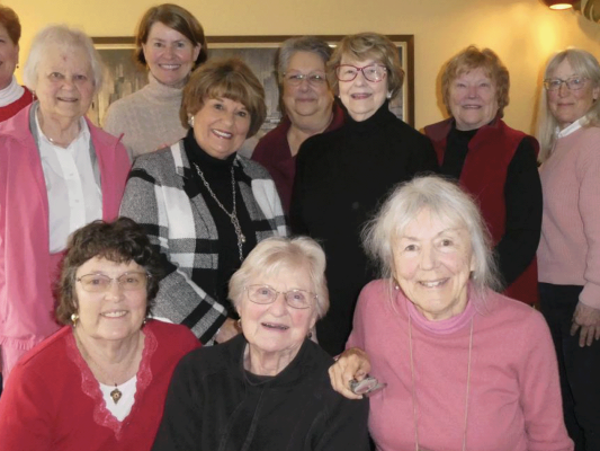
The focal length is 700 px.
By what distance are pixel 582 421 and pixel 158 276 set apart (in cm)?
164

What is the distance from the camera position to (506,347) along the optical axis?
170 centimetres

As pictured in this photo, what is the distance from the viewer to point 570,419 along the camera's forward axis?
2.77m

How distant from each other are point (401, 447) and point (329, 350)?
1.76 feet

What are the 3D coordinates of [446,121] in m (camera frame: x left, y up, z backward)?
(-0.56, 0.40, -2.68)

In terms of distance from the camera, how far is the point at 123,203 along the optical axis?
211 centimetres

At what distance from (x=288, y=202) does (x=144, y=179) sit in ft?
2.12

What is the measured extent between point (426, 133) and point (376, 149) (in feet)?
2.34

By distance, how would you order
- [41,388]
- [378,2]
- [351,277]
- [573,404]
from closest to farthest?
[41,388] < [351,277] < [573,404] < [378,2]

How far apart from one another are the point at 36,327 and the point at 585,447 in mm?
1981

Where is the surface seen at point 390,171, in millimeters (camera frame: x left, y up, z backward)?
(-280, 166, -2166)

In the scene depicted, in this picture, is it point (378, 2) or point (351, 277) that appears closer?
point (351, 277)

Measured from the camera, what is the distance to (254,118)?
2331mm

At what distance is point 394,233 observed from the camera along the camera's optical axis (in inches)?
70.6

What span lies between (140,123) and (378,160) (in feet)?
3.45

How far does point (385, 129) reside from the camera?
221cm

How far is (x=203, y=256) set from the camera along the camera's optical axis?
211 cm

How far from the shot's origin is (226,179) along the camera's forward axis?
7.47 ft

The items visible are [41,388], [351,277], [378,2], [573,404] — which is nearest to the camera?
[41,388]

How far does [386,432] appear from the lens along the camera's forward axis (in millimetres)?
1763

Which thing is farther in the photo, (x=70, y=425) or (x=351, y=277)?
(x=351, y=277)

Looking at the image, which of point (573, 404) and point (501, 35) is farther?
point (501, 35)

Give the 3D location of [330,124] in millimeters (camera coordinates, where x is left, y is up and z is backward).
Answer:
(-122, 403, -2796)
